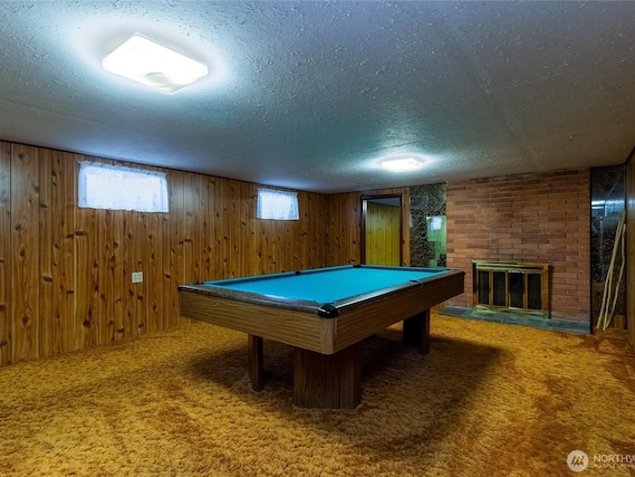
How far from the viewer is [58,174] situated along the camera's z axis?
3185 millimetres

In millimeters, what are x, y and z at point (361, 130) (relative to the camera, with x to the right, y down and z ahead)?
(331, -830, 2627)

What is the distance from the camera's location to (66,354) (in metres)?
3.16

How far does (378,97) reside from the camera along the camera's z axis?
6.61 feet

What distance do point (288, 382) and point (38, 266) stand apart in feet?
8.22

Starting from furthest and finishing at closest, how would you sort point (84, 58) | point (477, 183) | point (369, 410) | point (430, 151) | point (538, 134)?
1. point (477, 183)
2. point (430, 151)
3. point (538, 134)
4. point (369, 410)
5. point (84, 58)

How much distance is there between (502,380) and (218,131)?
2.90 metres

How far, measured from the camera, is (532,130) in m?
2.65

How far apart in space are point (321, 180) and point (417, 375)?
9.96 feet

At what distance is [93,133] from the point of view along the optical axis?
8.76ft

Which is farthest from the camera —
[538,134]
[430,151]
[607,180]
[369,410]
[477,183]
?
[477,183]

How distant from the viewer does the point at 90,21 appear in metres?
1.26

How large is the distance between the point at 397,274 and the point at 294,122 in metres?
2.01

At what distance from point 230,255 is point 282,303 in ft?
10.2

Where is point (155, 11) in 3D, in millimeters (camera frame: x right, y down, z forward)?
(-581, -812, 1216)

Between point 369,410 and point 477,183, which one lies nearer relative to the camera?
point 369,410

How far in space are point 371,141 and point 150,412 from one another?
8.46 ft

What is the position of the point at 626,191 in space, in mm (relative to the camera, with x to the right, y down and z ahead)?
(3436, -521, 3855)

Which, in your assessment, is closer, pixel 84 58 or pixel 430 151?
pixel 84 58

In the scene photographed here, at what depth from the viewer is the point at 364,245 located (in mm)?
6147

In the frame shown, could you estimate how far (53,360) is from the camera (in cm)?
302

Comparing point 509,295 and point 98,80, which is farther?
point 509,295

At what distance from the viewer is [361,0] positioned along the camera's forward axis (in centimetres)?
118
